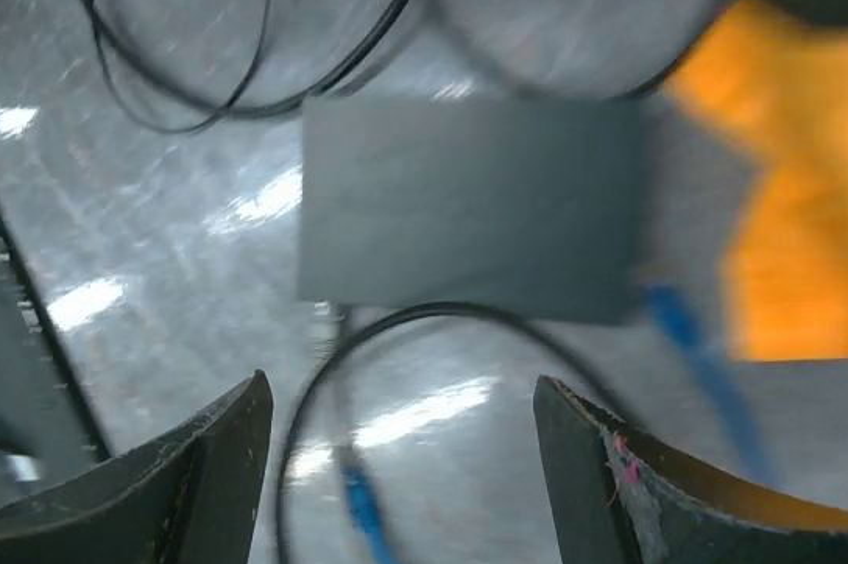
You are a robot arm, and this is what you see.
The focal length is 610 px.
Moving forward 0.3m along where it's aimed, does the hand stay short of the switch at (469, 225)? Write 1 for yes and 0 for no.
0
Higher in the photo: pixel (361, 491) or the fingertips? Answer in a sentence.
In the photo, the fingertips appear higher than pixel (361, 491).
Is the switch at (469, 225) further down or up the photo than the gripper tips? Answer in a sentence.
The switch at (469, 225) is further up in the photo.
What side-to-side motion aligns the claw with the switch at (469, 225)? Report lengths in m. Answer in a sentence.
Taken left-right from the claw, the switch at (469, 225) is located 0.030m to the right.
